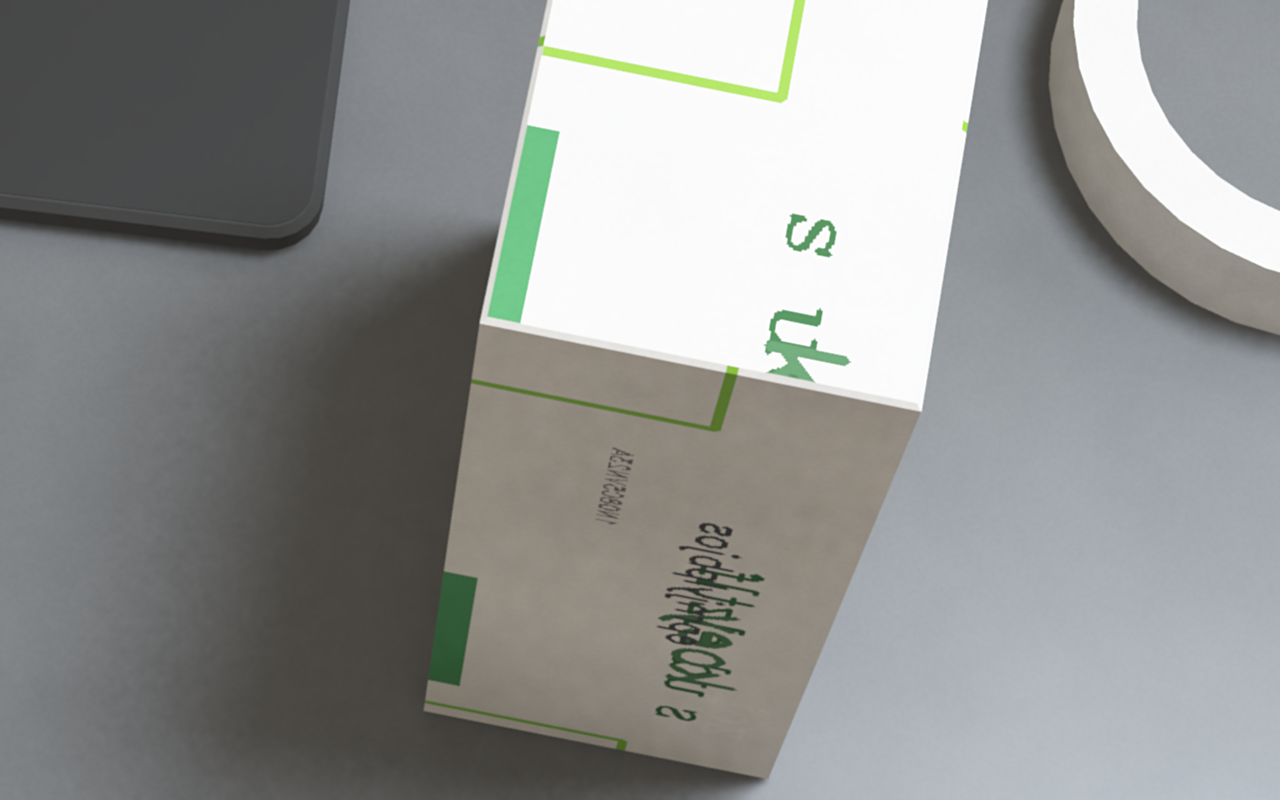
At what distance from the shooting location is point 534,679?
2.197 feet

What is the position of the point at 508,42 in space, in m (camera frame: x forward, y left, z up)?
(0.746, 0.024, 0.066)

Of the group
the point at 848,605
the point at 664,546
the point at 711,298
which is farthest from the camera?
the point at 848,605

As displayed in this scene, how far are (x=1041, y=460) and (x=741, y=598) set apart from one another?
0.397 ft

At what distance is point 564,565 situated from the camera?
619 mm

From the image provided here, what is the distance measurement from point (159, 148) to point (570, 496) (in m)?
0.161

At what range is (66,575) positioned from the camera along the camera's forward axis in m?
0.699

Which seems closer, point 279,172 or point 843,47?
point 843,47

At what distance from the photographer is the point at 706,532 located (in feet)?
1.957

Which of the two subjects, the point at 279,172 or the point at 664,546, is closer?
the point at 664,546

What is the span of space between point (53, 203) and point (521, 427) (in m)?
0.173

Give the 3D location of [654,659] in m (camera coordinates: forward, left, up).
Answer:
(0.651, -0.002, -0.042)

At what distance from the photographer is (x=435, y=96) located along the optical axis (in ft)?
2.429

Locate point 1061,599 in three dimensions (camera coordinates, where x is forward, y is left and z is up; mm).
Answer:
(714, -74, -35)

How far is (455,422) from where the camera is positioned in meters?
0.716

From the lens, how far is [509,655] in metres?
0.661

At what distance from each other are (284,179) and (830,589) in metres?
0.161

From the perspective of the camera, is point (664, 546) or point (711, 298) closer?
point (711, 298)

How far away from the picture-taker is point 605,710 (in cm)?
67.8

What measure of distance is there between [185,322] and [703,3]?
0.606 ft

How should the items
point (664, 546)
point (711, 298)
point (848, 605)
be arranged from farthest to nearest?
point (848, 605)
point (664, 546)
point (711, 298)

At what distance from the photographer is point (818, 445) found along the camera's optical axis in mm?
559

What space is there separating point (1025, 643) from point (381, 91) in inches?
6.06
